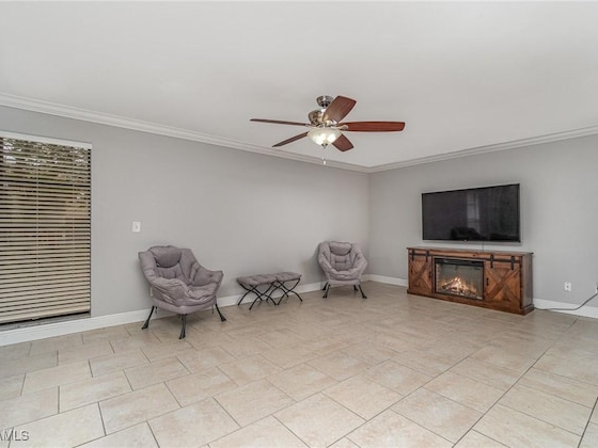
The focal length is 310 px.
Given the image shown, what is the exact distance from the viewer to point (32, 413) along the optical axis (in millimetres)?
2000

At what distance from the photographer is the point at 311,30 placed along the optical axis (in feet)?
6.60

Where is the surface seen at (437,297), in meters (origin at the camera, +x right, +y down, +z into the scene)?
(2.25, 1.19, 5.12)

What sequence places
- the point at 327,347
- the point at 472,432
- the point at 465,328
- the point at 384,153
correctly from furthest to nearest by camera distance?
the point at 384,153, the point at 465,328, the point at 327,347, the point at 472,432

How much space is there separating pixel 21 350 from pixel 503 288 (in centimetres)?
567

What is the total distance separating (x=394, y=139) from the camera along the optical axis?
443cm

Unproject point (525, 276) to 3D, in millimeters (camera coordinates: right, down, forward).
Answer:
(3091, 720, 4294)

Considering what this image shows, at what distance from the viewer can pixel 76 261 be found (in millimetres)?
3483

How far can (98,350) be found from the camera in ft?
9.83

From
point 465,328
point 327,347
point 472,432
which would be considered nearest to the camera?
point 472,432

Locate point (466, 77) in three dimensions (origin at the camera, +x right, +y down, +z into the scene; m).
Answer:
(1.40, -1.23, 2.64)

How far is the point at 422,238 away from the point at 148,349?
4752 mm

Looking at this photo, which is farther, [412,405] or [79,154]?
[79,154]

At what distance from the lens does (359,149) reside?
16.3 feet

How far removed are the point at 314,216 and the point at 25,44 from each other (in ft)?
14.2

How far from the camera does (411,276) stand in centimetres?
549

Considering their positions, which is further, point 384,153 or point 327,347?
point 384,153

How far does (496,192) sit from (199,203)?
4.40 meters

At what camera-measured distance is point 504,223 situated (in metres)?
4.68

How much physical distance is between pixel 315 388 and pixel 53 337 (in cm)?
290

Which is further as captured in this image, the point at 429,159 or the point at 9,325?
the point at 429,159

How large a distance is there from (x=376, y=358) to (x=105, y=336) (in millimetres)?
2834

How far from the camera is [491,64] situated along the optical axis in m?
2.44
